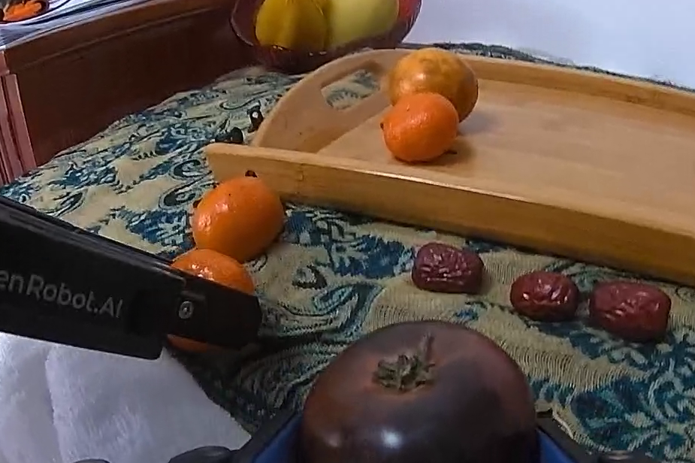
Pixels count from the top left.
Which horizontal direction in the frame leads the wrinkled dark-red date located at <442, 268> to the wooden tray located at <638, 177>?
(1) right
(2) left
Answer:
1
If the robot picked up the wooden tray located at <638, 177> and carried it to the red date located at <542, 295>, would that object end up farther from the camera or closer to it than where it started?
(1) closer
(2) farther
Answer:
1
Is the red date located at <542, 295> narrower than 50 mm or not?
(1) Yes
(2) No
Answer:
1
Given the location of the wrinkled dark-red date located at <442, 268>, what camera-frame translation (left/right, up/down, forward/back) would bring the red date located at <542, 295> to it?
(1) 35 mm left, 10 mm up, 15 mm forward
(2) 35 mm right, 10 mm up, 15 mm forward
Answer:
1
